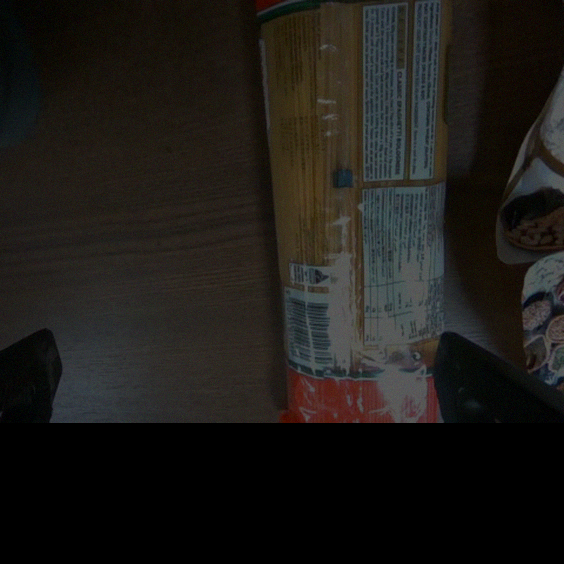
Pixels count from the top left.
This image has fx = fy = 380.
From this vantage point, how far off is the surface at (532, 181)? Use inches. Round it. Roughly 7 inches.
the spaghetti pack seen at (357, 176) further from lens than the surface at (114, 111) No.
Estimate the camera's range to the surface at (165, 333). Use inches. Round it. It's 10 inches away.
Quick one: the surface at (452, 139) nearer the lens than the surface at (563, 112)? No.
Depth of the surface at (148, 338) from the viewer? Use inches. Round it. Approximately 10 inches.
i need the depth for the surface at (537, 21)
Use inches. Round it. Its depth is about 7 inches.
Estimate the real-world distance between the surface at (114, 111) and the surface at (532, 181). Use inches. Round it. Roughly 9 inches.
